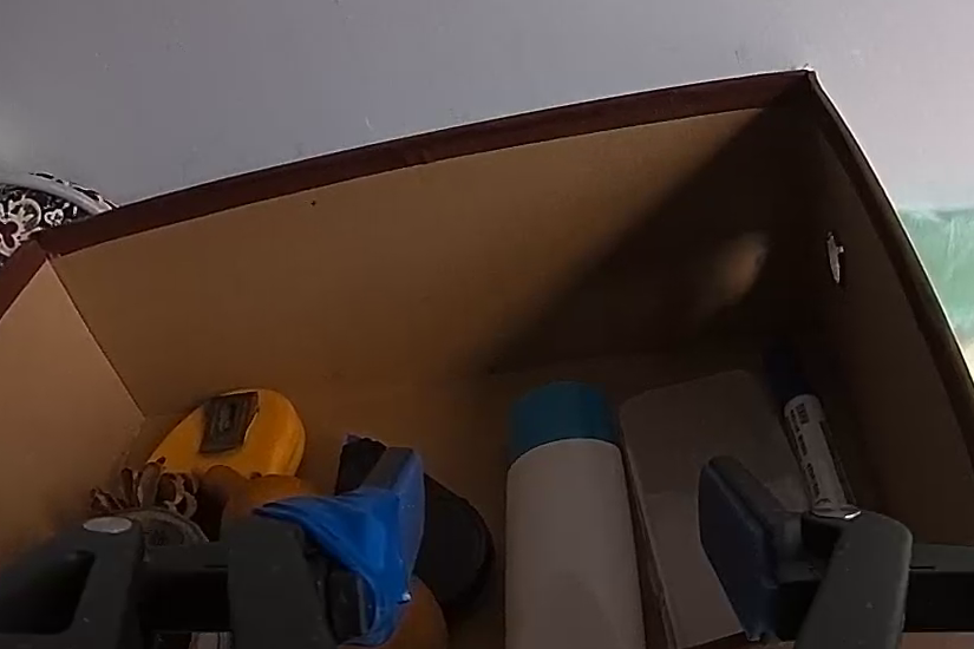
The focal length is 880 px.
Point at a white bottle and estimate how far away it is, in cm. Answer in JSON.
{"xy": [570, 579], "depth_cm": 24.6}
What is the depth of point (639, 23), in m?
0.295
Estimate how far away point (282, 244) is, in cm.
32.7
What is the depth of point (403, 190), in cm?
31.5
